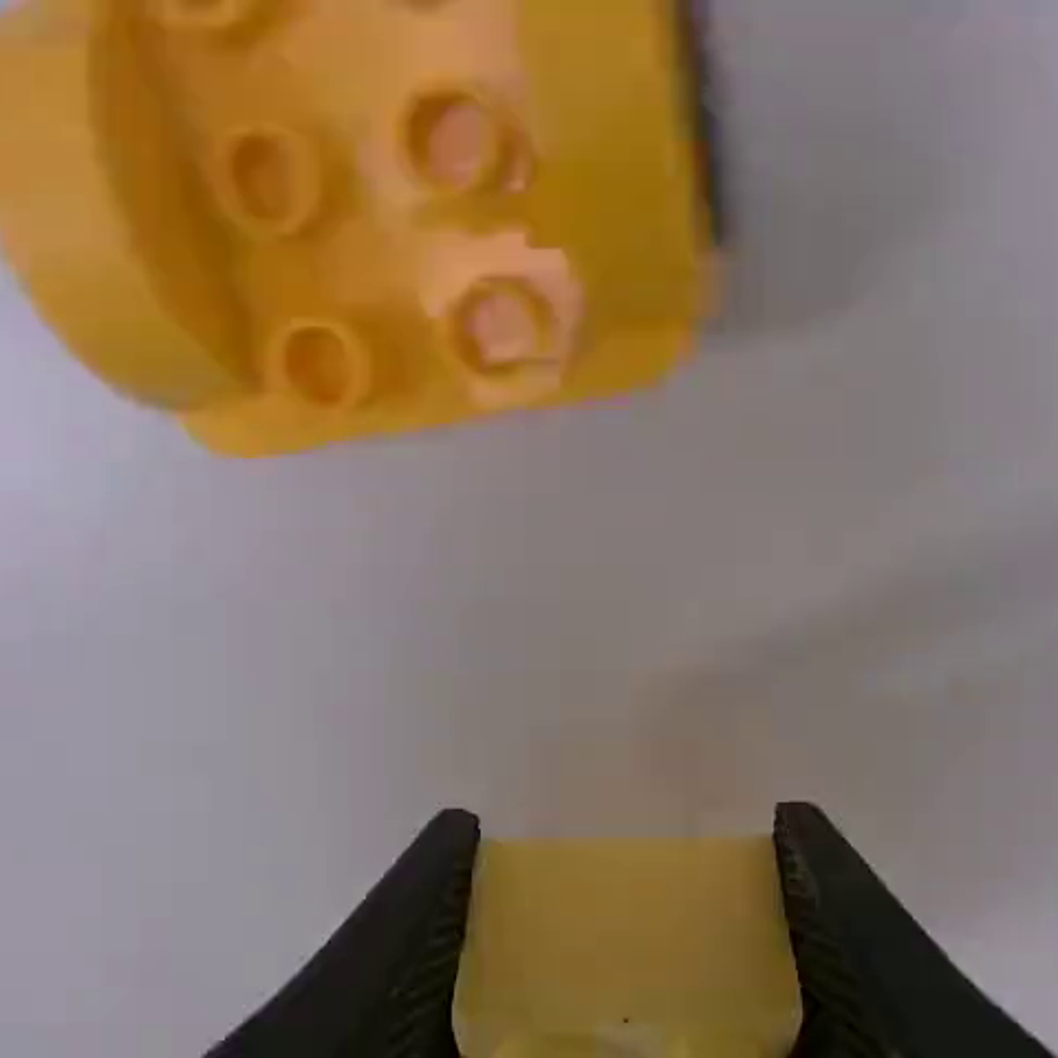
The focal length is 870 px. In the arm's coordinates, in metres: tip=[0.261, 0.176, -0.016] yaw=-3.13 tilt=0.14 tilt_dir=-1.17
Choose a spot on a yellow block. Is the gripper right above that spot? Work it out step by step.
Yellow block: pixel (627, 948)
Going straight down, the gripper lands at: (639, 856)
Error right in the picture ≈ -0.001 m
Error up in the picture ≈ 0.001 m
Picture right, in the arm's axes = (cos(yaw), sin(yaw)) = (cos(-3.13), sin(-3.13)) = (-1.000, -0.012)
Picture up, in the arm's axes = (-sin(yaw), cos(yaw)) = (0.012, -1.000)
Move = error right · picture right + error up · picture up = -0.001 · (-1.000, -0.012) + 0.001 · (0.012, -1.000) = (0.001, -0.001) m
Target = tip + move = (0.261, 0.176) + (0.001, -0.001) = (0.262, 0.175) m
Length of the move = √(0.001² + (-0.001)²) = 0.001 m
Lined up (within 0.02 m)? 0.001 < 0.02, so yes
